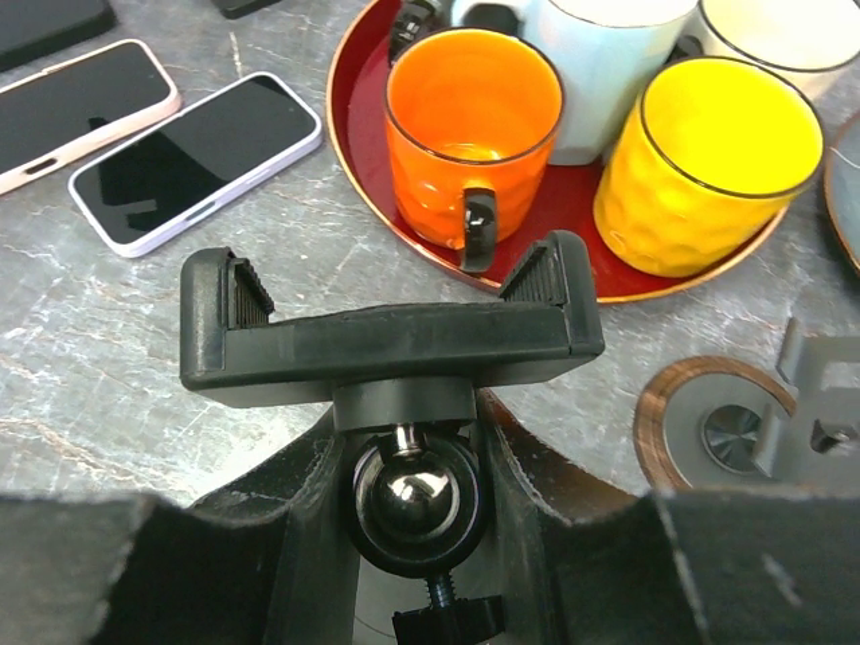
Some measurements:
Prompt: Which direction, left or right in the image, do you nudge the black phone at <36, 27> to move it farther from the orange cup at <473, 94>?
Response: left

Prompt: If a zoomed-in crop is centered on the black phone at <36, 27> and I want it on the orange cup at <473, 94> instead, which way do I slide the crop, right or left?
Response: right

